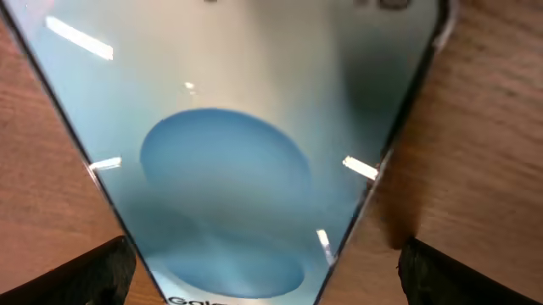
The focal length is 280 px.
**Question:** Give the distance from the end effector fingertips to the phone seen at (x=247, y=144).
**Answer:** Approx. 4.5 centimetres

